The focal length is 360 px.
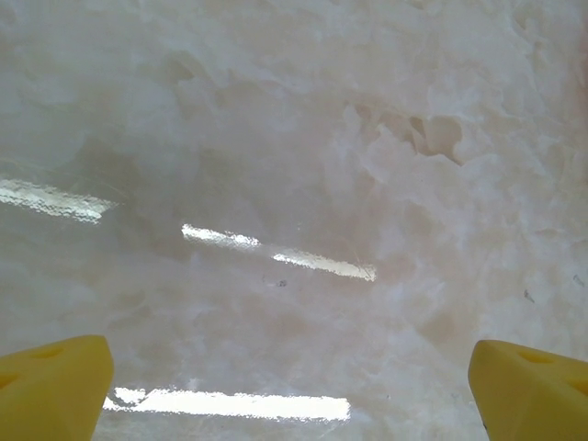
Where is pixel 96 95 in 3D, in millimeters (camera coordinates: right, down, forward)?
(-81, -55, 152)

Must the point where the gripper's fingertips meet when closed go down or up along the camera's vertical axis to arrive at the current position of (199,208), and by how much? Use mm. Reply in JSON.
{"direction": "up", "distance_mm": 41}

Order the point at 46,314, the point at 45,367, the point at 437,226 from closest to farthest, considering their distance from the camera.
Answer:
the point at 45,367 → the point at 46,314 → the point at 437,226

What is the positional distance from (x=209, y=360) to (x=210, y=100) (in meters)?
0.123

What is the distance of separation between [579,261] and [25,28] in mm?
360

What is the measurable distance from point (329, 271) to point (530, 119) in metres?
0.181

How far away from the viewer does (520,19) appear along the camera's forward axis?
0.240 m

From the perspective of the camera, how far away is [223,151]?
172 mm

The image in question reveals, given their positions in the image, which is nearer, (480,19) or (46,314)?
(46,314)

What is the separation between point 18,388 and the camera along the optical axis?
65mm

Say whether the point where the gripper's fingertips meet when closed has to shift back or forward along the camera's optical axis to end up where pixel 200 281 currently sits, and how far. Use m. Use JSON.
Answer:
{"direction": "forward", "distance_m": 0.075}

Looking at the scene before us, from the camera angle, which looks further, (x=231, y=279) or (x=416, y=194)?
(x=416, y=194)

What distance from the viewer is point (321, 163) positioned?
0.623 feet

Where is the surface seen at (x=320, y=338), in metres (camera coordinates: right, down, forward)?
(0.017, 0.061, 0.192)

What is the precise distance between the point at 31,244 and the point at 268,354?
0.381ft

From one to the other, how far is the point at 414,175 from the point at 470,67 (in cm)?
8.2

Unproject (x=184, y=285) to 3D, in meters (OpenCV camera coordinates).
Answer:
(-0.048, 0.028, 0.166)

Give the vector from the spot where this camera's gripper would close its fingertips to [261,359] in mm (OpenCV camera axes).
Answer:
(-14, 34, 87)

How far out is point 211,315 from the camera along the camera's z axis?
6.74 inches

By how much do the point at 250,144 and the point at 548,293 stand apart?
23.5 centimetres

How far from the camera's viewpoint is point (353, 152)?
0.645 feet

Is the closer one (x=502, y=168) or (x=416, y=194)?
(x=416, y=194)

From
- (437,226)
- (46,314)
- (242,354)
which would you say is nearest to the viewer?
(46,314)

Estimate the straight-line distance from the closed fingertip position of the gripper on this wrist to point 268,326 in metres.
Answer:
0.090

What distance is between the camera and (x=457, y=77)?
0.222 meters

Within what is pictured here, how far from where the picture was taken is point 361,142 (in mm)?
198

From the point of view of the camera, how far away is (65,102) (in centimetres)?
14.8
